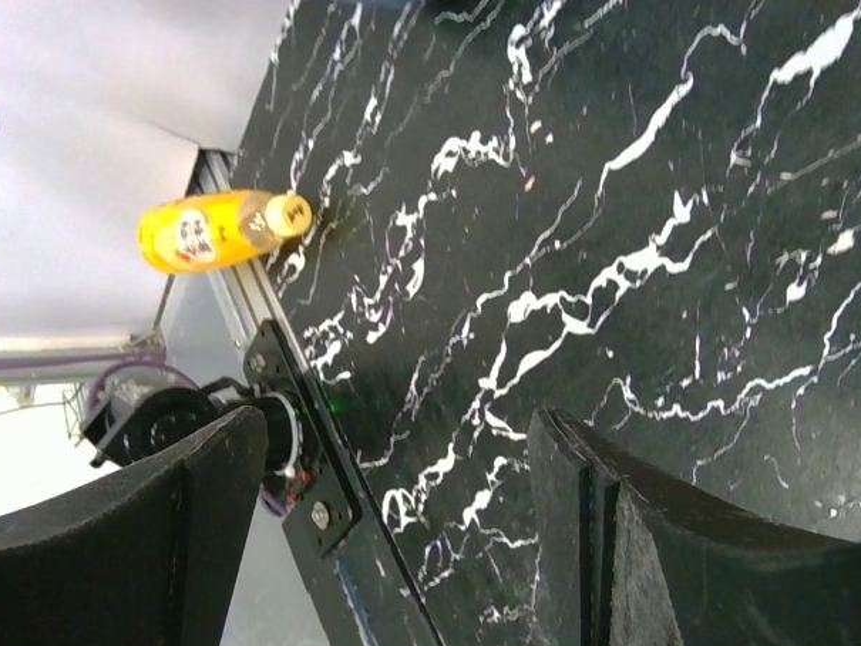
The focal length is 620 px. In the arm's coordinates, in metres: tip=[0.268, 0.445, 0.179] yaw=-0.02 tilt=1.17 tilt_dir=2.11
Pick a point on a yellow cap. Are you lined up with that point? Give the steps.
Yellow cap: at (288, 209)
Spot straight below the gripper: (707, 393)
Error right in the picture: about -0.301 m
Error up in the picture: about 0.128 m
Picture right, in the arm's axes = (cos(yaw), sin(yaw)) = (cos(-0.02), sin(-0.02)) = (1.000, -0.020)
Picture up, in the arm's axes = (-sin(yaw), cos(yaw)) = (0.020, 1.000)
Move = error right * picture right + error up * picture up = -0.301 * (1.000, -0.020) + 0.128 * (0.020, 1.000) = (-0.298, 0.134) m
New position = tip + move = (0.268, 0.445) + (-0.298, 0.134) = (-0.030, 0.579) m
Length of the move = sqrt((-0.298)^2 + 0.134^2) = 0.327 m
Lined up (within 0.02 m)? 0.327 >= 0.02, so no
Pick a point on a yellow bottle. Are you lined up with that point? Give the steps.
Yellow bottle: at (208, 231)
Spot straight below the gripper: (707, 393)
Error right in the picture: about -0.360 m
Error up in the picture: about 0.117 m
Picture right, in the arm's axes = (cos(yaw), sin(yaw)) = (cos(-0.02), sin(-0.02)) = (1.000, -0.020)
Picture up, in the arm's axes = (-sin(yaw), cos(yaw)) = (0.020, 1.000)
Move = error right * picture right + error up * picture up = -0.360 * (1.000, -0.020) + 0.117 * (0.020, 1.000) = (-0.358, 0.124) m
New position = tip + move = (0.268, 0.445) + (-0.358, 0.124) = (-0.090, 0.569) m
Length of the move = sqrt((-0.358)^2 + 0.124^2) = 0.379 m
Lined up (within 0.02 m)? 0.379 >= 0.02, so no
